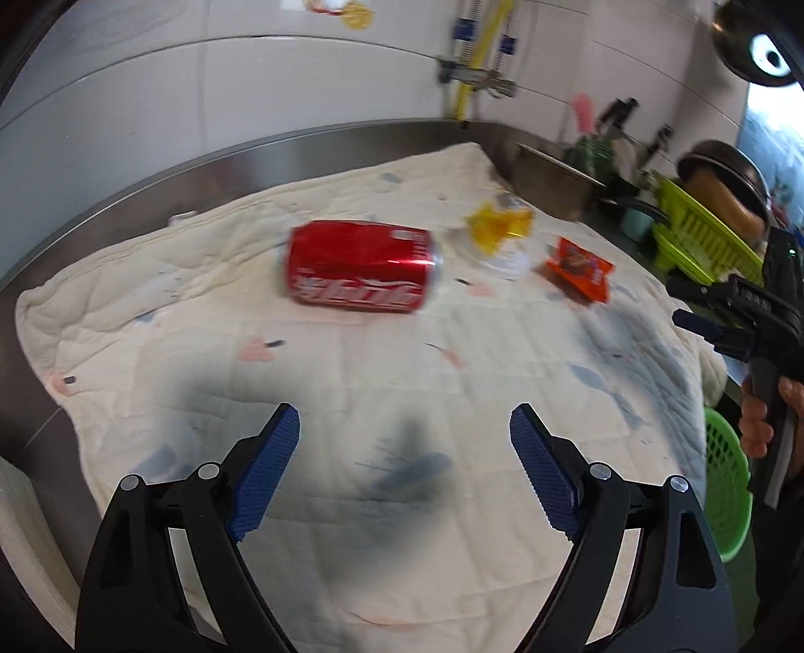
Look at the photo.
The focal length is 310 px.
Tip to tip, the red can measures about 4.2 inches.
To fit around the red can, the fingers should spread 2.5 inches.
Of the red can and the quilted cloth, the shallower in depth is the quilted cloth.
